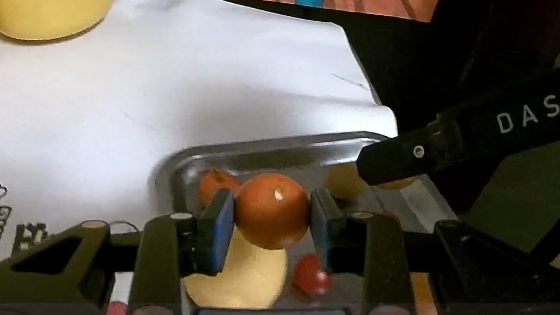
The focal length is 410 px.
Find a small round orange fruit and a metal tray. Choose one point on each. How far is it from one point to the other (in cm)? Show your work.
Small round orange fruit: at (272, 209), depth ≈ 15.0 cm
Metal tray: at (305, 159), depth ≈ 31.8 cm
Gap in the image plane ≈ 2.7 cm
Depth gap = 31.8 - 15.0 = 16.8 cm
Distance = √(gap in the image plane² + depth gap²) = √(2.7² + 16.8²) = 17.0 cm
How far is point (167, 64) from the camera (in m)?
0.42
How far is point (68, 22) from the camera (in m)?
0.39
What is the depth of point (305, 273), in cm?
22.2
